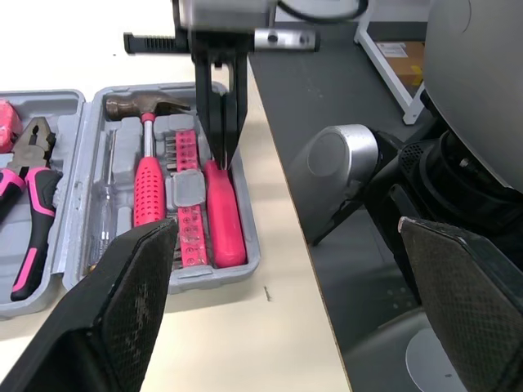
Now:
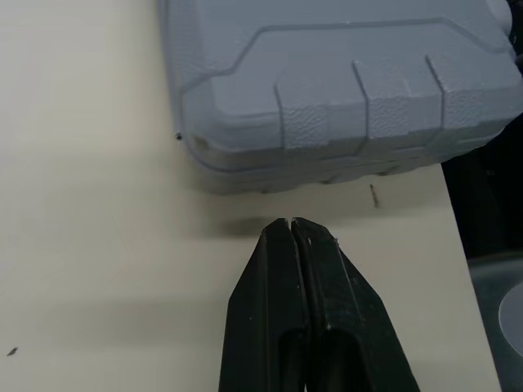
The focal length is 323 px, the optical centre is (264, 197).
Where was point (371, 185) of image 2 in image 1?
[265, 287]
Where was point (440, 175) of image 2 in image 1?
[312, 275]
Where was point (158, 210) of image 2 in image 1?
hidden
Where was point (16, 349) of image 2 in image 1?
out of view
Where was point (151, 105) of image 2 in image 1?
hidden
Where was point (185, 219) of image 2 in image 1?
hidden
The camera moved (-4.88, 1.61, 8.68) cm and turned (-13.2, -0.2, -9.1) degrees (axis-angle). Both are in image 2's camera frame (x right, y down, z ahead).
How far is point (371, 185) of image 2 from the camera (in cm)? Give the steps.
Match in image 1: (265, 287)
Lens distortion: small
Without the rotation = (265, 287) rotated by (13.2, 0.2, 9.1) degrees = (258, 210)
Shift in x = 258 − 371 = -113 px
Pixels from centre = 258 − 264 = -6 px
Depth = (focal length × move right − pixels from centre × move ahead) / shift = (323 × (-4.88) − (-6) × 8.68) / (-113) = (-1576.24 − (-52.08)) / (-113) = -1524.16 / (-113) = 13.5 cm
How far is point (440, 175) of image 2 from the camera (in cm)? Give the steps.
Match in image 1: (312, 275)
Lens distortion: small
Without the rotation = (312, 275) rotated by (13.2, 0.2, 9.1) degrees = (305, 206)
Shift in x = 305 − 440 = -135 px
Pixels from centre = 305 − 264 = 41 px
Depth = (focal length × move right − pixels from centre × move ahead) / shift = (323 × (-4.88) − 41 × 8.68) / (-135) = (-1576.24 − 355.88) / (-135) = -1932.12 / (-135) = 14.3 cm
